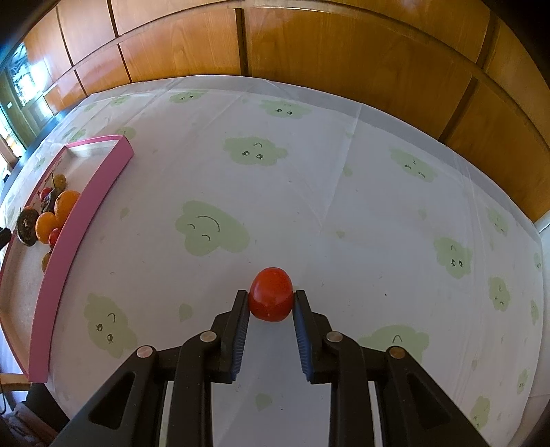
With respect to the tray at <102, 166>, is the small red tomato at <270, 295> on the right or the left as seen in the photo?
right

Would the gripper, opening to 1.1 cm, be too small for the small red tomato at <270, 295>? Answer yes or no.
yes

vertically in the picture, does the tray at <102, 166> go down or up to reach the small red tomato at <270, 295>?
down

